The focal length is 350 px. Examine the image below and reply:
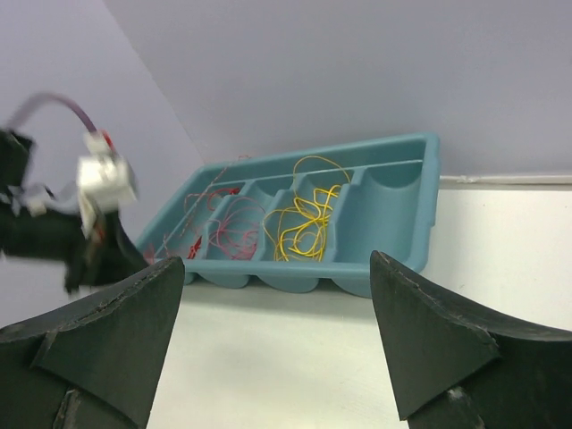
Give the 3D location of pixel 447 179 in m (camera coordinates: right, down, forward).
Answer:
(0.274, -0.065, 0.602)

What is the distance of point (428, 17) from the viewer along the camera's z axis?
455 millimetres

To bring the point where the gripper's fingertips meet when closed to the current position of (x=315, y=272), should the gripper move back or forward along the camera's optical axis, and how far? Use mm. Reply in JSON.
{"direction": "forward", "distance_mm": 274}

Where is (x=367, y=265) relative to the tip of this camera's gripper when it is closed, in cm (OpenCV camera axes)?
(9.5, 3.6, 24.7)

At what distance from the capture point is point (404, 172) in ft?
1.949

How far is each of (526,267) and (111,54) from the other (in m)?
0.819

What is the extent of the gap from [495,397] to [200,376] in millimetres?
479

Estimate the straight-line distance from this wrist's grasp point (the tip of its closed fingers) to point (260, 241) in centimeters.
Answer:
40.3

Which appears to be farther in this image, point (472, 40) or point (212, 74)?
point (212, 74)

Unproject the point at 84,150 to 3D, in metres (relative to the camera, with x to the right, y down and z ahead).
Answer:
(-0.401, -0.131, 0.692)

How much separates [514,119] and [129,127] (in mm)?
718

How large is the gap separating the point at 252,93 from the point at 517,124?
1.493 ft

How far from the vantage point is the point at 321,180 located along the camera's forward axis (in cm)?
66.6

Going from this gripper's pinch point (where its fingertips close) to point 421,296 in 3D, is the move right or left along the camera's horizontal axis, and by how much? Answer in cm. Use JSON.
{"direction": "right", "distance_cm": 4.1}

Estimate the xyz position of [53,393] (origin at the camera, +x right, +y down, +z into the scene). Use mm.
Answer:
(-45, 34, 67)

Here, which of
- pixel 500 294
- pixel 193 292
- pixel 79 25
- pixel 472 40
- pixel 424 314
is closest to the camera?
pixel 424 314

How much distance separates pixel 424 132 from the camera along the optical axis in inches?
21.99

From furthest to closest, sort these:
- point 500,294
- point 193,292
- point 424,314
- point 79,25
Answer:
point 79,25
point 193,292
point 500,294
point 424,314

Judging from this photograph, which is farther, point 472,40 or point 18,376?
point 472,40

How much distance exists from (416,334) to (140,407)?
84 millimetres

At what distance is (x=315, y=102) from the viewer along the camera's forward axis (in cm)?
63.8

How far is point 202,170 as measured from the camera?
77.5 centimetres

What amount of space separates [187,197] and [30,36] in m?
0.385

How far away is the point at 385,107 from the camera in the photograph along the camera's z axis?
0.577m

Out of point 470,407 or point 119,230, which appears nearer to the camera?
point 470,407

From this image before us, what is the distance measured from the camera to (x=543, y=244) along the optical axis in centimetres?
44.0

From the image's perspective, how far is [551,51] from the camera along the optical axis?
0.418 meters
